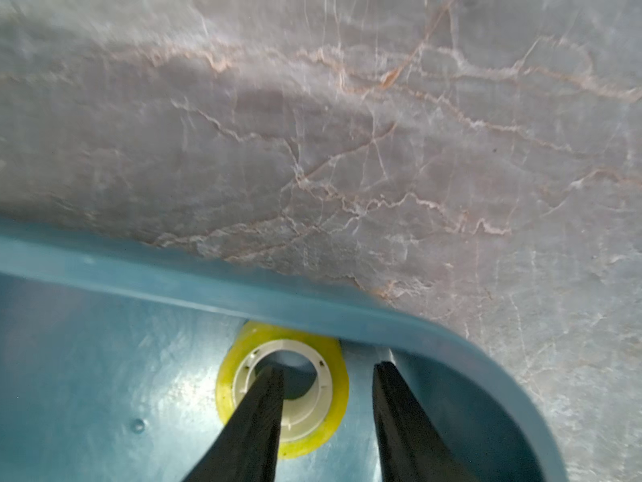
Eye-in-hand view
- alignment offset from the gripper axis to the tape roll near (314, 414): 0.006m left; 0.016m down.
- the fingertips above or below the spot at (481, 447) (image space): Above.
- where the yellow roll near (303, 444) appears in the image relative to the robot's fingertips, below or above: Below.
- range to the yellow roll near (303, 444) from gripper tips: 0.026m.
